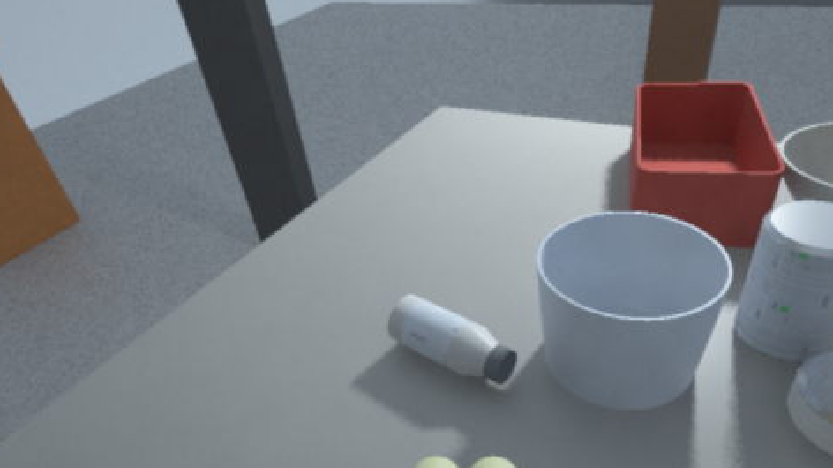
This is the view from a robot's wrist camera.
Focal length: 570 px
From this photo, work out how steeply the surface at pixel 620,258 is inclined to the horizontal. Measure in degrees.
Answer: 86
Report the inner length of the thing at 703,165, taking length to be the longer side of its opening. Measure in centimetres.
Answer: 23
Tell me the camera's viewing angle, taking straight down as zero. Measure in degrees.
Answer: 58
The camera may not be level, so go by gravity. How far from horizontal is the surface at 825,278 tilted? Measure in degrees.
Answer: 90
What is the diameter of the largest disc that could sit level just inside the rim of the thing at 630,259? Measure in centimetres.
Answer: 13
